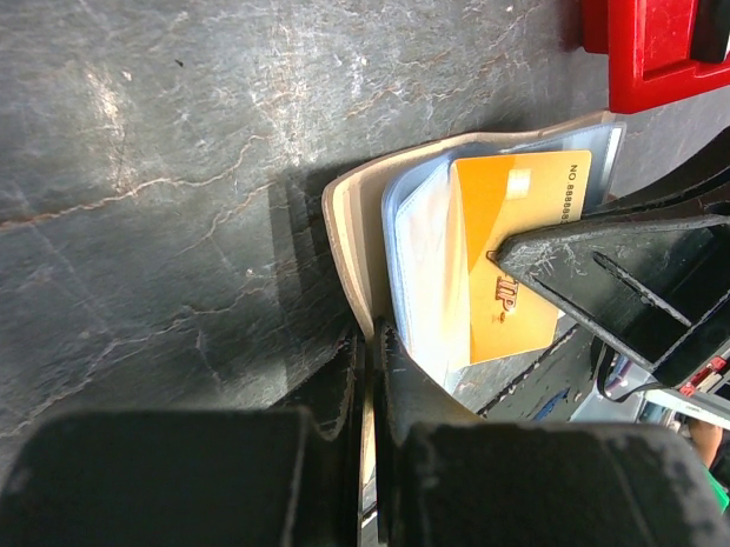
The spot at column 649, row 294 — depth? 17.1cm
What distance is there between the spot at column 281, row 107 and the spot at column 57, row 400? 7.7cm
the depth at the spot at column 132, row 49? 8.1cm
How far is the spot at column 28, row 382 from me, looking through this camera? 8.7cm
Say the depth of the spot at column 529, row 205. 16.4cm
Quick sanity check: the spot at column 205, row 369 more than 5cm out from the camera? yep
